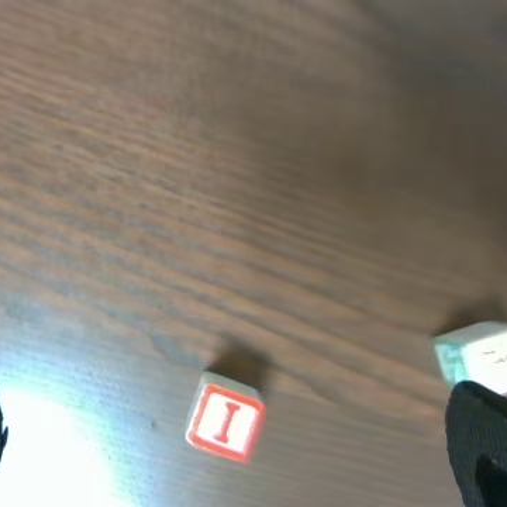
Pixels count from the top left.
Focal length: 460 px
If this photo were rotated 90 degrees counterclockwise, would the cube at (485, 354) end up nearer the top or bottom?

Top

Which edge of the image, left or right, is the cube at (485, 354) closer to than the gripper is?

Right

